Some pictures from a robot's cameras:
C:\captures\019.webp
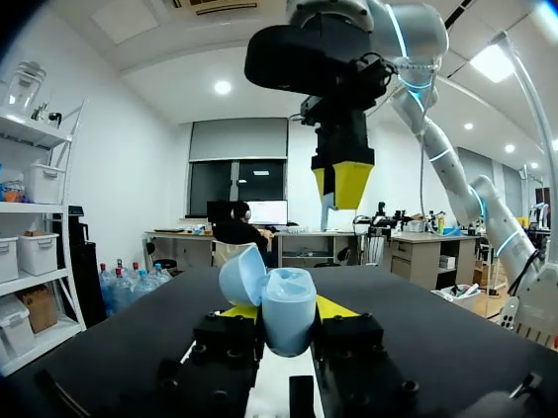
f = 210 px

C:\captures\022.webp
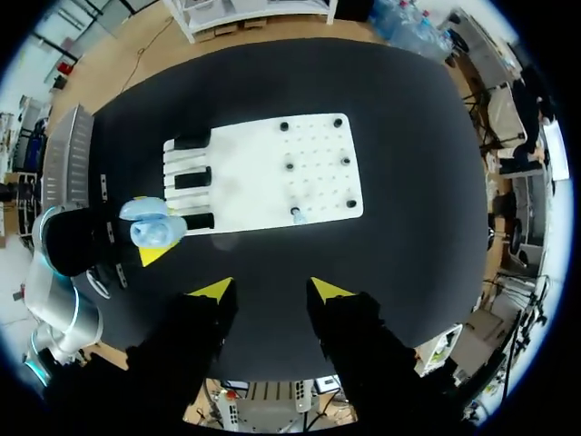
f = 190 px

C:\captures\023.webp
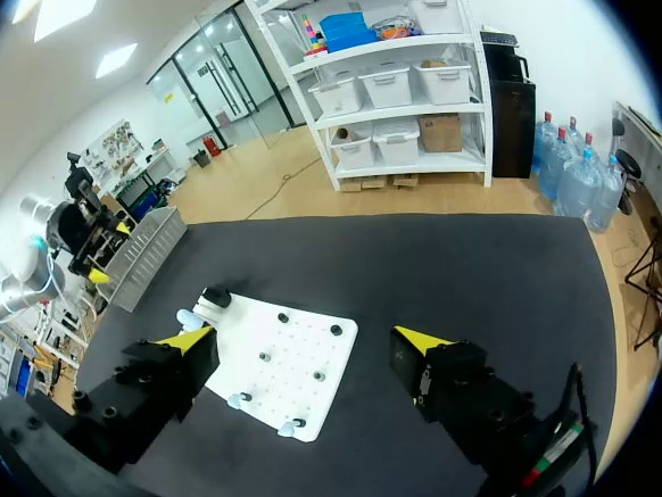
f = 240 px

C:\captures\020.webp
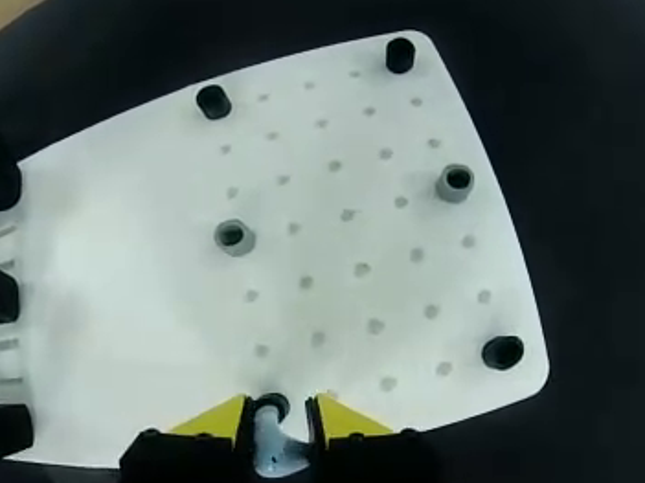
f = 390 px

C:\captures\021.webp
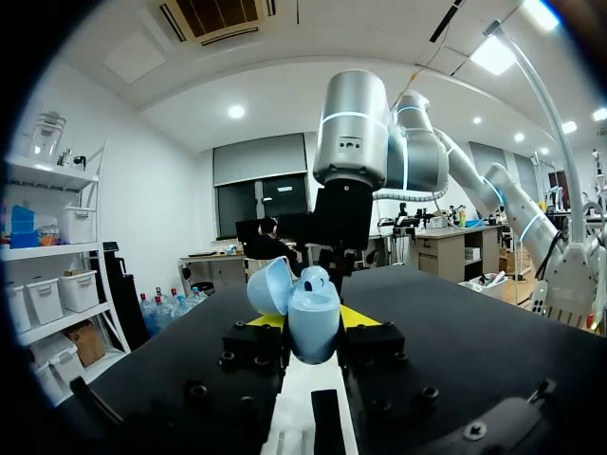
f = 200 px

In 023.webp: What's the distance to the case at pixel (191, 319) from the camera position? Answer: Maybe 0.30 meters.
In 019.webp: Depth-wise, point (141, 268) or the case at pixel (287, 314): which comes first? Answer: The case at pixel (287, 314) sits closer.
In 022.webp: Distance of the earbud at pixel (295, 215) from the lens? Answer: Around 0.23 meters.
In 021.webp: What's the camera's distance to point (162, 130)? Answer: I'd estimate 1.85 meters.
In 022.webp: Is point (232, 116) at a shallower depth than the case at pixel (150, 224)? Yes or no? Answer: No.
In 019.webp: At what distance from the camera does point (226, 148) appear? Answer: About 3.02 meters.
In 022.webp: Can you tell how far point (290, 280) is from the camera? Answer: It's about 0.27 meters away.
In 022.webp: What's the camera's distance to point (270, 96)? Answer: Around 0.26 meters.
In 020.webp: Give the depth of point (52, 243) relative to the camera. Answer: Roughly 0.15 meters.
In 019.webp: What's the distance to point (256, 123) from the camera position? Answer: Approximately 3.01 meters.
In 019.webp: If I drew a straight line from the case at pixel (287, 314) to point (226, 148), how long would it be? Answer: Looks like 3.21 meters.
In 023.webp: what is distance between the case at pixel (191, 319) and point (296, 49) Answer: approx 1.79 meters
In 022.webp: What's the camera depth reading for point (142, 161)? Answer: I'd say 0.27 meters.
